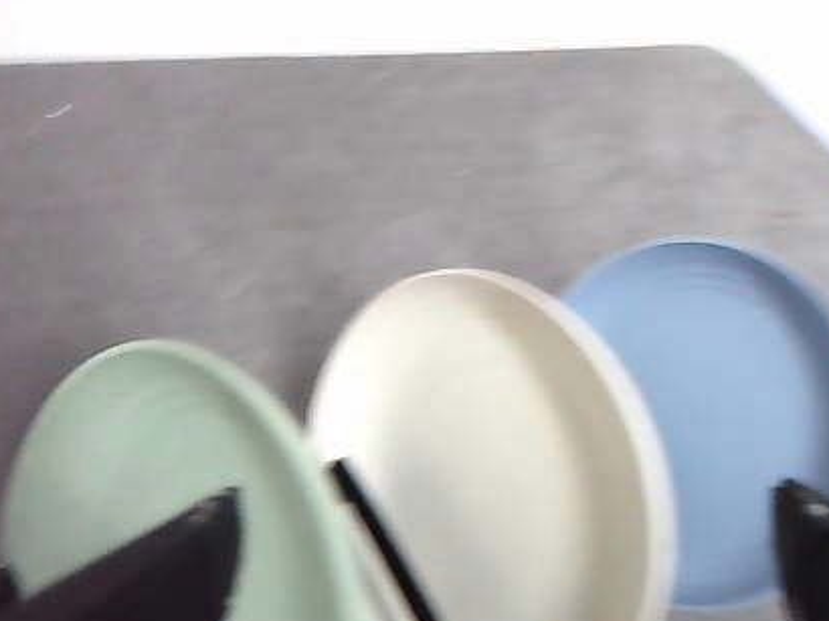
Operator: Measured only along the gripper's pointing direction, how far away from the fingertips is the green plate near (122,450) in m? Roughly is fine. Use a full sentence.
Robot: Along where the gripper points, the separation between its tips and the green plate near (122,450) is 0.21 m.
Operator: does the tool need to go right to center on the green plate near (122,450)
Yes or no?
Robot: No
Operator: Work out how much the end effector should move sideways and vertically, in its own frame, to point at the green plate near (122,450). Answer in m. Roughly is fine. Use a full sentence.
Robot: Aligning the claw with the green plate near (122,450) in the tool frame takes 0.15 m to the left and 0.10 m down.
